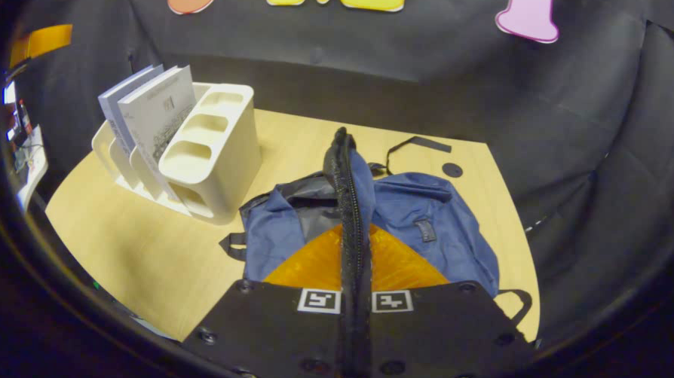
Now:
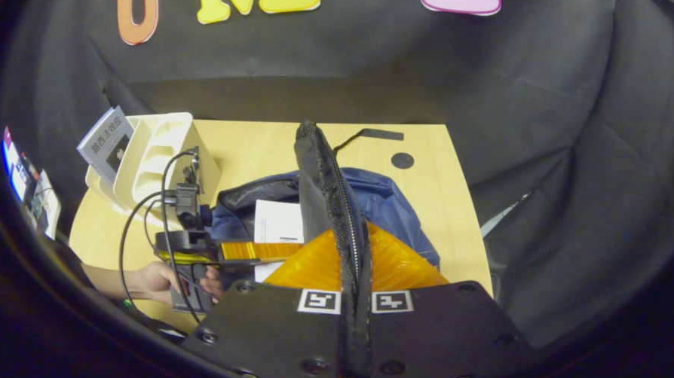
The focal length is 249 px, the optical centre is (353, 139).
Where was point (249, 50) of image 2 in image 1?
[317, 40]
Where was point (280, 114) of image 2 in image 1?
[336, 109]
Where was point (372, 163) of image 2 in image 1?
[426, 169]
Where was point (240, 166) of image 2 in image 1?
[283, 159]
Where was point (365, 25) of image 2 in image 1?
[441, 35]
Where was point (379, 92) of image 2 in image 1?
[438, 102]
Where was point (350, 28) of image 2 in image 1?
[427, 35]
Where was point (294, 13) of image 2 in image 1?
[373, 12]
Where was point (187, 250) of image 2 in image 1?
moved
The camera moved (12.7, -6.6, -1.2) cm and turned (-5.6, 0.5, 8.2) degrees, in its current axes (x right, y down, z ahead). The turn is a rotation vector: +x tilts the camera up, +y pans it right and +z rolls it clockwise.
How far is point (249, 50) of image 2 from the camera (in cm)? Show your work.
In image 1: (317, 40)
Lens distortion: too large to triangulate
Depth ≈ 56.5 cm
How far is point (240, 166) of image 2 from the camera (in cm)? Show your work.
In image 1: (283, 159)
Lens distortion: too large to triangulate
Depth ≈ 59.0 cm
